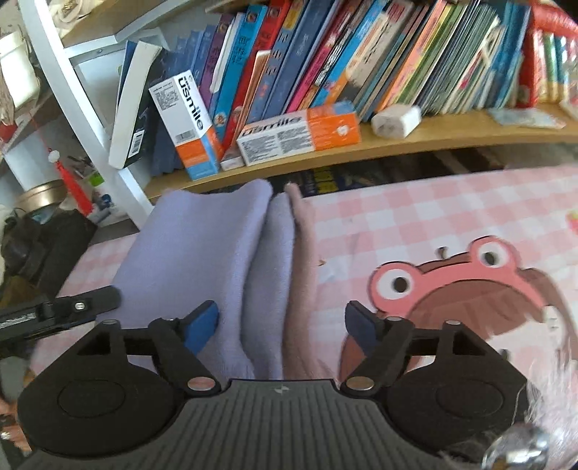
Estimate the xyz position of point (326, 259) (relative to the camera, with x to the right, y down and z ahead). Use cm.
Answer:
(4.1, 1.6, 23.3)

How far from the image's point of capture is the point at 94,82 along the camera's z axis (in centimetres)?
28.8

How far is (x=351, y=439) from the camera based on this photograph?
3.9 centimetres

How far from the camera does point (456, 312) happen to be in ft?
0.51

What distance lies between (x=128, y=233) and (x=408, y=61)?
50.0 centimetres

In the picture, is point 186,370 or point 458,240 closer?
point 186,370

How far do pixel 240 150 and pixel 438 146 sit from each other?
0.808ft

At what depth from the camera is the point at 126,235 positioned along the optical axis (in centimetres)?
41.4

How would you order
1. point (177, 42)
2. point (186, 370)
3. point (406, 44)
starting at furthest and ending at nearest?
point (177, 42), point (406, 44), point (186, 370)

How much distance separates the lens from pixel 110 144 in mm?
296

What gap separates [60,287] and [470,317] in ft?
1.85

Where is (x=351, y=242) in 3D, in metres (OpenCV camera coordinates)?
(0.066, 0.001, 0.238)

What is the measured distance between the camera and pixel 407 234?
22.3 centimetres

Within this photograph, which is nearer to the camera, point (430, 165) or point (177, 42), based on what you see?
point (177, 42)

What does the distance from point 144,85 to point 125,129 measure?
58 millimetres

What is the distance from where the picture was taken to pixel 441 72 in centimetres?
24.8

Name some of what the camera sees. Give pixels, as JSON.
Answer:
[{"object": "lilac garment", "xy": [202, 260]}]

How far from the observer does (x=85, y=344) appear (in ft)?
0.21
